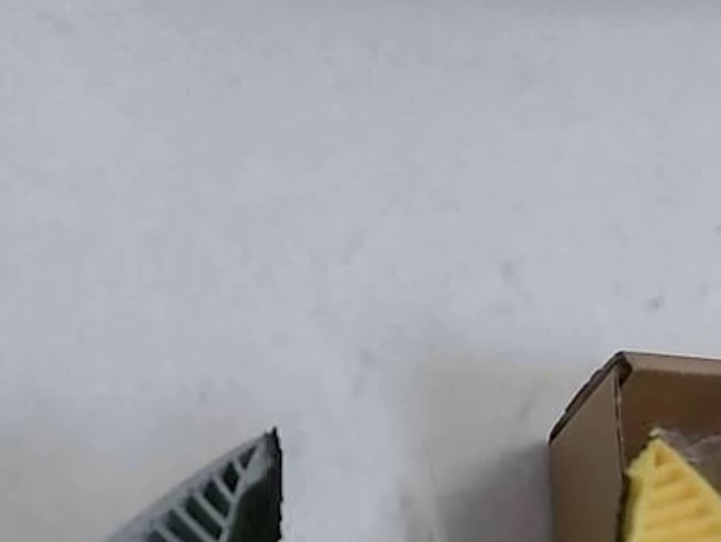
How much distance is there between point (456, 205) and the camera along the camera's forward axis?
231mm

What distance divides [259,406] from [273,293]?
0.030 m

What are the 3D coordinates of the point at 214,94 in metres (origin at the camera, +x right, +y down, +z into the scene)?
(-0.042, -0.050, 0.232)

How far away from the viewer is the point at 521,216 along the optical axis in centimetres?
23.3

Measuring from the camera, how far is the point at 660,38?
0.276 meters

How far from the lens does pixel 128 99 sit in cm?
22.6

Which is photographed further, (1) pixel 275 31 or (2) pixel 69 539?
(1) pixel 275 31

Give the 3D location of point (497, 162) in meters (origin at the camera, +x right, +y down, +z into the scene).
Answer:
(0.040, -0.031, 0.240)

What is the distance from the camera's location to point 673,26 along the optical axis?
279 millimetres

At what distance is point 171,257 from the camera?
0.208 meters

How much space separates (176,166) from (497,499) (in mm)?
119

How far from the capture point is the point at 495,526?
19.3cm

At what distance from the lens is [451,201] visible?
23.1cm

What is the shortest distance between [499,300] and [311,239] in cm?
5.3

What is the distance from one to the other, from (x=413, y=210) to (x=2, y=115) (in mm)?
114

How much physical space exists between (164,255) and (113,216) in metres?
0.017

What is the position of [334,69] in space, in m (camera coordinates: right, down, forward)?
(-0.008, -0.060, 0.244)

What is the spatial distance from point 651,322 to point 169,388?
0.426 ft

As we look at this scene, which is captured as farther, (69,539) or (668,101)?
(668,101)

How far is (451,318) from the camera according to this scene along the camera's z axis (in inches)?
8.46
